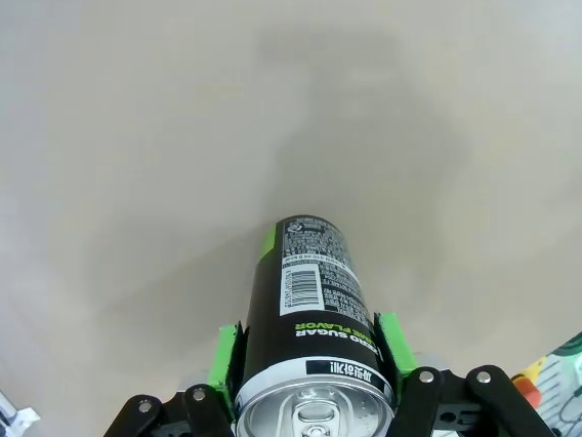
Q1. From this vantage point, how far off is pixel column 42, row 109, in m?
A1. 0.206

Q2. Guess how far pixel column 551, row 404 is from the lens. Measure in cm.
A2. 46.8

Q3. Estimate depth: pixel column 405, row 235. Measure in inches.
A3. 9.2

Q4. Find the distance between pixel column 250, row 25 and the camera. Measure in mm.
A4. 195

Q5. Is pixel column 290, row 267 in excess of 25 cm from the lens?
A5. no

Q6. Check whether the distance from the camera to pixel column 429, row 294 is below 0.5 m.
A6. yes

